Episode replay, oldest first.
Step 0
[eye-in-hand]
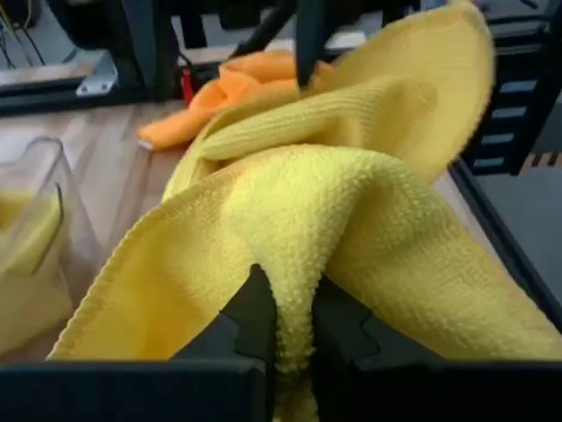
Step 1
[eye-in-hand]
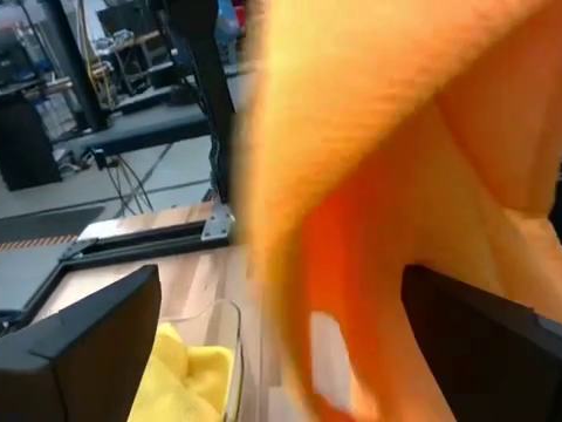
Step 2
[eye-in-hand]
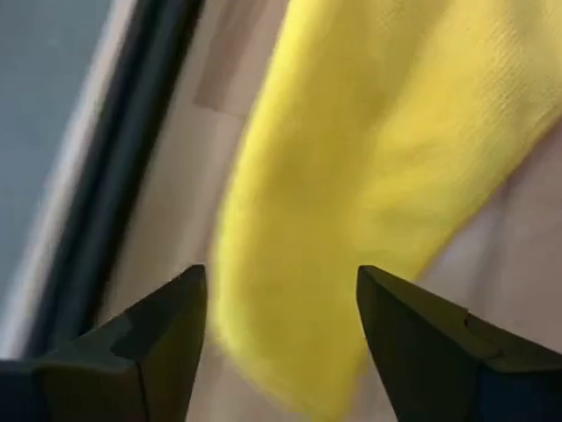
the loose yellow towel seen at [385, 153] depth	0.138 meters
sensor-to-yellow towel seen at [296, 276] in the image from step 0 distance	0.083 meters
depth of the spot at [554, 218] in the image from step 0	1.523 meters
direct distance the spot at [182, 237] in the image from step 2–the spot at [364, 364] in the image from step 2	0.081 meters
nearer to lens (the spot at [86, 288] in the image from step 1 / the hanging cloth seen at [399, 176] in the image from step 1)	The hanging cloth seen at [399, 176] in the image from step 1
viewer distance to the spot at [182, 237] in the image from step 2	0.144 meters
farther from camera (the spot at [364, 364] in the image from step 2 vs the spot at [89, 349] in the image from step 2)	The spot at [364, 364] in the image from step 2
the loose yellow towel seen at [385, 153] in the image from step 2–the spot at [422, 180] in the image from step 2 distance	0.016 meters
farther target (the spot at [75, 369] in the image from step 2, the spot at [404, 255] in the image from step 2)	The spot at [404, 255] in the image from step 2
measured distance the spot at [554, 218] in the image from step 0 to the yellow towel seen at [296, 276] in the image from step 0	1.772 meters
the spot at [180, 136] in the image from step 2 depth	0.149 meters
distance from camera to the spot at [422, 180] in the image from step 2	0.137 meters
